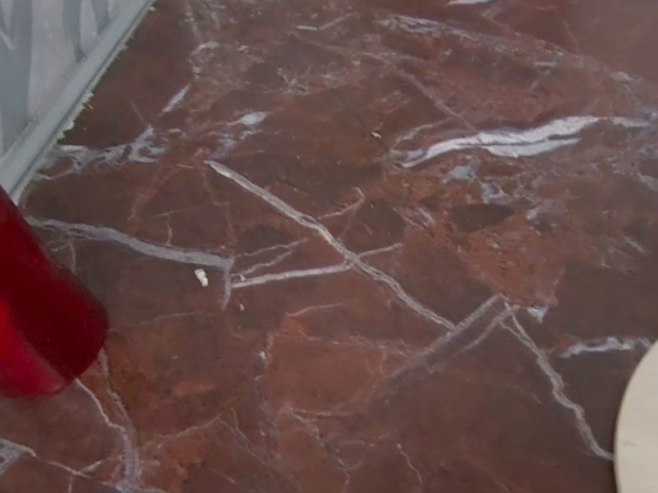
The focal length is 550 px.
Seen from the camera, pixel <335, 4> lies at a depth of 34.4 centimetres.
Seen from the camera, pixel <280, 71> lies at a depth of 31.3 centimetres.
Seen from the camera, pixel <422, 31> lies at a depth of 32.1 centimetres.
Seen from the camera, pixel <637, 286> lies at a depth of 21.0 centimetres.
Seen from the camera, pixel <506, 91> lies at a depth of 28.6 centimetres.
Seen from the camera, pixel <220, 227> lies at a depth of 25.4 centimetres.
